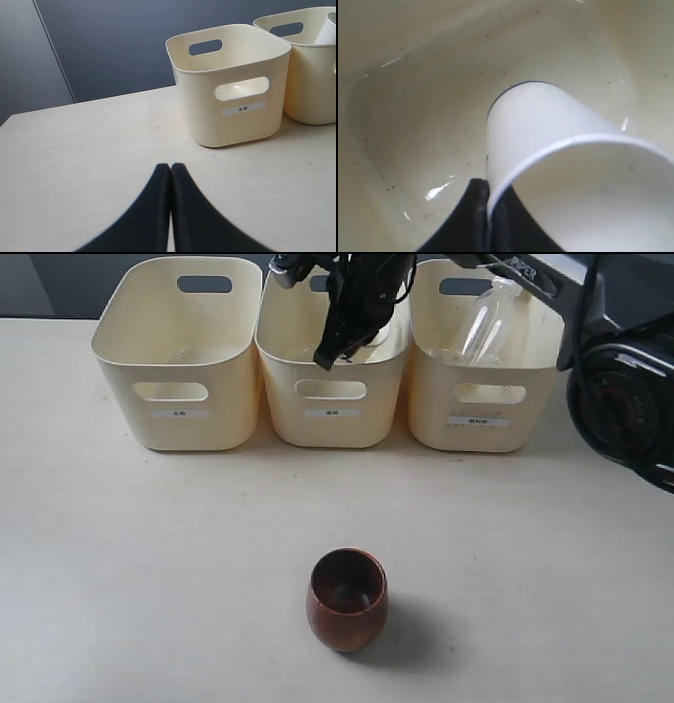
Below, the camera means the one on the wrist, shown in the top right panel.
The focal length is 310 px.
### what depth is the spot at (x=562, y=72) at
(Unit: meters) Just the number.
0.254

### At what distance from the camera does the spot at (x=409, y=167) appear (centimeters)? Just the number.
21.9

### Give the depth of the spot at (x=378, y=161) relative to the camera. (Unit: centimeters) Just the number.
21.3

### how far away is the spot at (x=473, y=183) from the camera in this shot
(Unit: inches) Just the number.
4.3

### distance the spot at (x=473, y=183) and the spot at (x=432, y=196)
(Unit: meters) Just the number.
0.125

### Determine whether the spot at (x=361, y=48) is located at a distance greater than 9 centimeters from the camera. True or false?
True.

